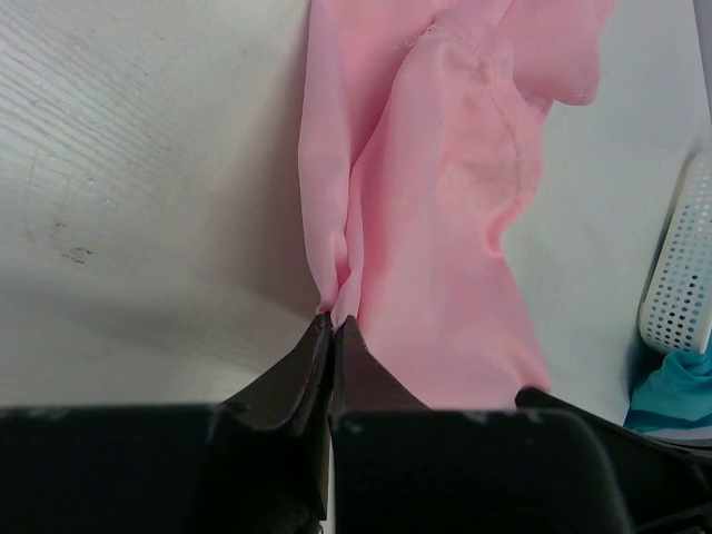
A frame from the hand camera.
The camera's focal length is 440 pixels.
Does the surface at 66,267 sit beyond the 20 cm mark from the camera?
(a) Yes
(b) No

(b) No

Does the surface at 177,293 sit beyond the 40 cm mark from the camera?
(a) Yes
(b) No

(b) No

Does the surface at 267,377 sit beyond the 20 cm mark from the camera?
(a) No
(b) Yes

(a) No

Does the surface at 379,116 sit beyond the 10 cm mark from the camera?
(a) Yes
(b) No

(a) Yes

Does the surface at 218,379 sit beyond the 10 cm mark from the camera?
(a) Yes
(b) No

(a) Yes

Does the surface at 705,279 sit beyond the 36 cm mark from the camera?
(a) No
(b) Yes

(b) Yes

